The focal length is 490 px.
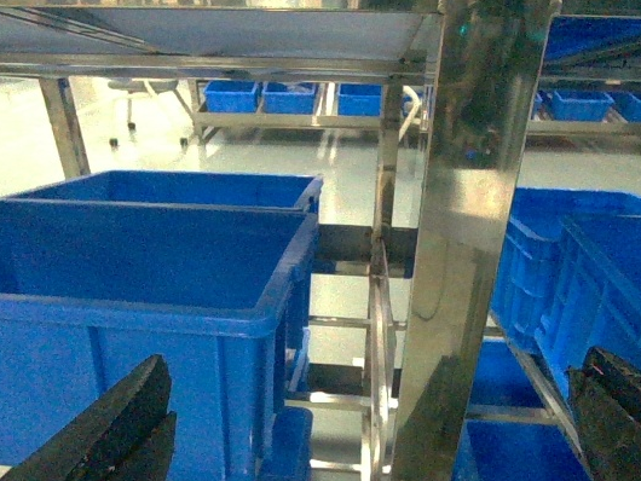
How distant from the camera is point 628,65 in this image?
47.2cm

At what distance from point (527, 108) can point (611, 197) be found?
955 mm

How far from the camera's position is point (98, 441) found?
0.072 meters

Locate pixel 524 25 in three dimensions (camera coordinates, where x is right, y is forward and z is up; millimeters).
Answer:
(72, 172, 76)

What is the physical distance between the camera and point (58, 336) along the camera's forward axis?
1.258 feet

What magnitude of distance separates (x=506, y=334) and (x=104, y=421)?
2.295 ft

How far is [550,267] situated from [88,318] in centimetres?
51.0

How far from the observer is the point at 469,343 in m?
0.240

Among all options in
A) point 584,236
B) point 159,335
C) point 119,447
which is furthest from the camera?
point 584,236

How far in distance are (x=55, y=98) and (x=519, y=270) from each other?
3.041 ft

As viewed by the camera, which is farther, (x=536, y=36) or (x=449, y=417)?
(x=449, y=417)

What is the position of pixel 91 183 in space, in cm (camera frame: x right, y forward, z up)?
(-46.3, 100.3, 11.6)

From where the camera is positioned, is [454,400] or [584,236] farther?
[584,236]

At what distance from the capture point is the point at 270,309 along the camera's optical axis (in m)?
0.361

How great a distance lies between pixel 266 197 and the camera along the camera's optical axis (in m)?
1.030

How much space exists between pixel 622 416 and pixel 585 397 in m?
0.012

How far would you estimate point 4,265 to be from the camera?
723 millimetres

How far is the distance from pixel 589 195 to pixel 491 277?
919mm

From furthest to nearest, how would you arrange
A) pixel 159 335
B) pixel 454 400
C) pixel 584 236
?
pixel 584 236
pixel 159 335
pixel 454 400

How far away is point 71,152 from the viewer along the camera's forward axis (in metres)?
1.044

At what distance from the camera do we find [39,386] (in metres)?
0.406

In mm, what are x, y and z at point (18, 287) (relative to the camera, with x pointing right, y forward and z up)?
(-453, 740, -71)

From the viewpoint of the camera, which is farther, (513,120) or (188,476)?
(188,476)
